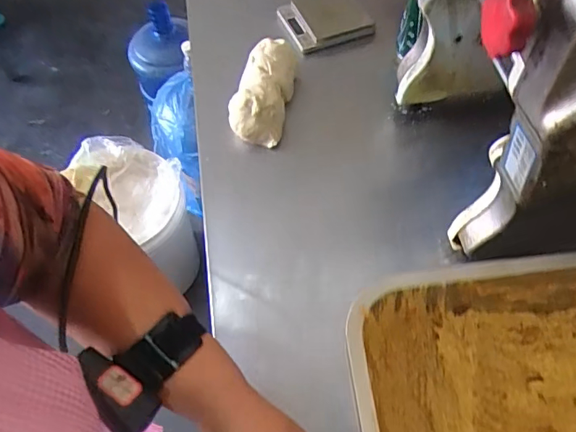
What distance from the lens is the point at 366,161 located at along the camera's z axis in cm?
71.2

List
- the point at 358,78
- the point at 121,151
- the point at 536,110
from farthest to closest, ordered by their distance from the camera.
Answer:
the point at 121,151 → the point at 358,78 → the point at 536,110

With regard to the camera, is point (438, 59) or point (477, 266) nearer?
point (477, 266)

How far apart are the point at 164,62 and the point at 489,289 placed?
1126mm

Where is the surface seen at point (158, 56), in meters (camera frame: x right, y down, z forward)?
(-0.337, -0.415, 1.343)

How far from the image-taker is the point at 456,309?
43.9cm

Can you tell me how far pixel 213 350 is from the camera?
1.274 ft

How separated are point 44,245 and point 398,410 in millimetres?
323

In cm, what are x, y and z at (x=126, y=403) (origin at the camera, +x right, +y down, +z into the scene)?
(-11.3, 13.1, 34.8)

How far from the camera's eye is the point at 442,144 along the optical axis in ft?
2.154

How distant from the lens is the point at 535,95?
1.126ft

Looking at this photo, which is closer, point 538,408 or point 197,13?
point 538,408

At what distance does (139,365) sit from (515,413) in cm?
33.1

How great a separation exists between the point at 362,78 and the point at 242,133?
0.822 ft

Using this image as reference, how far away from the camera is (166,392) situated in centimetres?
36.8

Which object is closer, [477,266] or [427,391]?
[477,266]

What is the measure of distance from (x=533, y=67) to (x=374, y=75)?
48.0 centimetres

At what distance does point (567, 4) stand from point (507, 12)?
0.035 m

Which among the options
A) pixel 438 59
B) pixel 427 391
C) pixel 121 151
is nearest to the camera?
pixel 427 391

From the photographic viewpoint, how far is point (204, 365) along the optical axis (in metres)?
0.374

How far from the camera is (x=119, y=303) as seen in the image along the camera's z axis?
37.6 cm

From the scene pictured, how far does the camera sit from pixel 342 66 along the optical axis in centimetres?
78.7

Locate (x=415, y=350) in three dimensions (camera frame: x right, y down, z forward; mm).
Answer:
(117, 123, 441)
